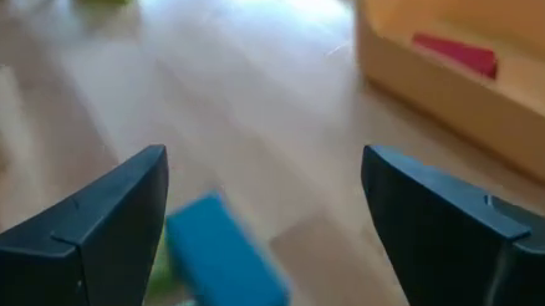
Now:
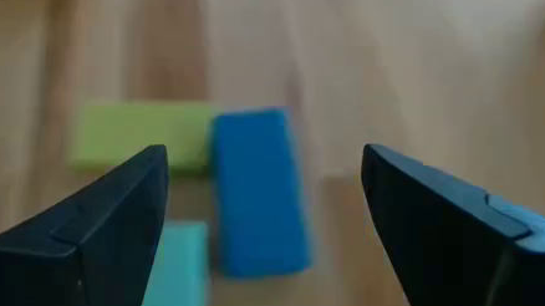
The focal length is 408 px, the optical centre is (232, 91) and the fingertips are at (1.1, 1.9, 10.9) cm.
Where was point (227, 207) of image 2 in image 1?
[203, 281]
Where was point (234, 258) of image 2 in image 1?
out of view
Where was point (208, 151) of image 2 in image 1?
[169, 253]
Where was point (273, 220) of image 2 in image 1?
[245, 275]
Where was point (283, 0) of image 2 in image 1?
[177, 128]
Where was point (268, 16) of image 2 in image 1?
[171, 143]
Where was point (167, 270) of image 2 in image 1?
out of view
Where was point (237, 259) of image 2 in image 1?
out of view
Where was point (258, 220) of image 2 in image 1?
[234, 280]
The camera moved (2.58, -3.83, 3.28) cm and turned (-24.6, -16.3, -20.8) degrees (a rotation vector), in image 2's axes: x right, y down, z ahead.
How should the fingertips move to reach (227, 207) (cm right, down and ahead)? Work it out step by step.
In image 1: (203, 281)
Lens distortion: small
Without the rotation = (203, 281) rotated by (24.6, 16.3, 20.8) degrees = (287, 96)
Disparity in y = 96 - 207 = -111 px
Pixels from centre = 96 - 91 = 5 px
Depth = (focal length × move down - pixels from centre × move ahead) / disparity = (408 × (-3.83) - 5 × 3.28) / (-111) = (-1562.64 - 16.4) / (-111) = -1579.04 / (-111) = 14.2 cm
Right of the camera = (x - centre x) × depth / focal length = (227 - 232) × 14.2 / 408 = -0.2 cm
Down from the camera = (y - centre y) × depth / focal length = (207 - 91) × 14.2 / 408 = 4.0 cm
From the fingertips = (right, down, depth) - fingertips = (-0.2, 4.0, 14.2) - (1.1, 1.9, 10.9) = (-1.3, 2.1, 3.3) cm
Between the fingers? no
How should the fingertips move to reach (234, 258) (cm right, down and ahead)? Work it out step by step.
In image 1: out of view, so can't triangulate
Depth ≈ 13.9 cm
Right of the camera = (x - centre x) × depth / focal length = (234 - 232) × 13.9 / 408 = 0.1 cm
Down from the camera = (y - centre y) × depth / focal length = (258 - 91) × 13.9 / 408 = 5.7 cm
From the fingertips = (right, down, depth) - fingertips = (0.1, 5.7, 13.9) - (1.1, 1.9, 10.9) = (-1.0, 3.8, 3.0) cm
Between the fingers? no
